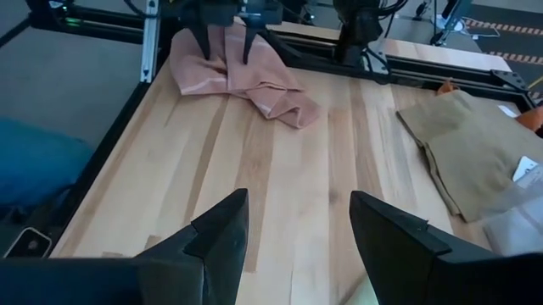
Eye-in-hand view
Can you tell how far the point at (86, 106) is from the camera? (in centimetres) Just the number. 44.5
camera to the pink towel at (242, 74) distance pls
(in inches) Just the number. 19.0
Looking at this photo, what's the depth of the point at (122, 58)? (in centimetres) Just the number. 53.1
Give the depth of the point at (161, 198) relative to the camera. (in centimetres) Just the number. 36.2
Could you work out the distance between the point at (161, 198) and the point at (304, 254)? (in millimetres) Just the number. 198
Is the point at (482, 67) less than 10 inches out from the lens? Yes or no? No.
